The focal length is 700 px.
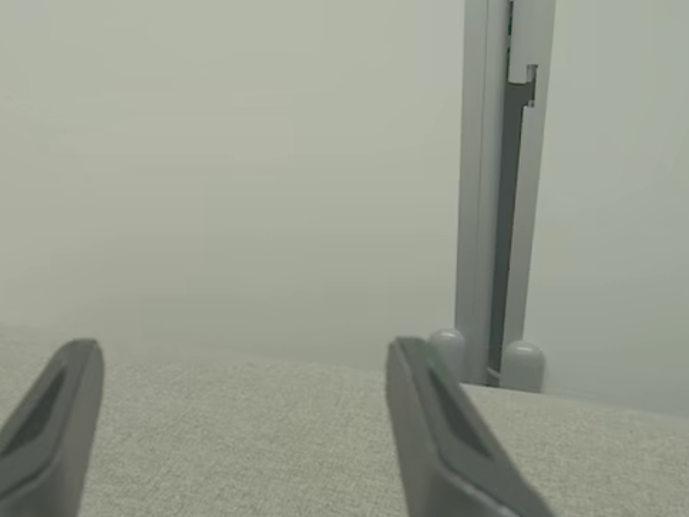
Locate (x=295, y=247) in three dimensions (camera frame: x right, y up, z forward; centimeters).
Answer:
(-5.5, 1.2, 76.8)

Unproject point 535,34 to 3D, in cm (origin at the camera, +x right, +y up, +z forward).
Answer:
(15.4, 18.4, 62.2)

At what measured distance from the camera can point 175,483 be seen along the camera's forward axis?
1.059ft

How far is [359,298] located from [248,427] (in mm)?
405

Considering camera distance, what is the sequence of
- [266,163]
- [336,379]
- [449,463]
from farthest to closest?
1. [266,163]
2. [336,379]
3. [449,463]

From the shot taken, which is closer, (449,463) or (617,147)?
(449,463)

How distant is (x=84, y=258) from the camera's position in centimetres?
86.0

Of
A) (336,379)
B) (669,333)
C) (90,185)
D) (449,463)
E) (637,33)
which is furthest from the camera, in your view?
(90,185)

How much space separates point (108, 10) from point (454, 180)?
0.40 meters

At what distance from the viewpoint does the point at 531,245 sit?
2.253 ft

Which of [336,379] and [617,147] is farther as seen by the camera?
[617,147]

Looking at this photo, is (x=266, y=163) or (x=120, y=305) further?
(x=120, y=305)

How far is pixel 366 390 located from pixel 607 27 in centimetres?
36.8

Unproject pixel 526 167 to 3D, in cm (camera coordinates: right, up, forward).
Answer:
(15.7, 8.0, 66.4)

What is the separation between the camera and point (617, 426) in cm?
39.3

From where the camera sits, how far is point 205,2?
695 millimetres

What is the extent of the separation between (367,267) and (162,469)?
44.5 cm

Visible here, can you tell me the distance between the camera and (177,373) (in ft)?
1.45

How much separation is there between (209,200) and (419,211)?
0.756ft

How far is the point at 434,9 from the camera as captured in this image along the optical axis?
25.26 inches

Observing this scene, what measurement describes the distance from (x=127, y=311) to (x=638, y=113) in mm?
600

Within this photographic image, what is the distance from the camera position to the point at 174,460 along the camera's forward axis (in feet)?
1.12

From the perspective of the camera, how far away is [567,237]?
67.4 cm
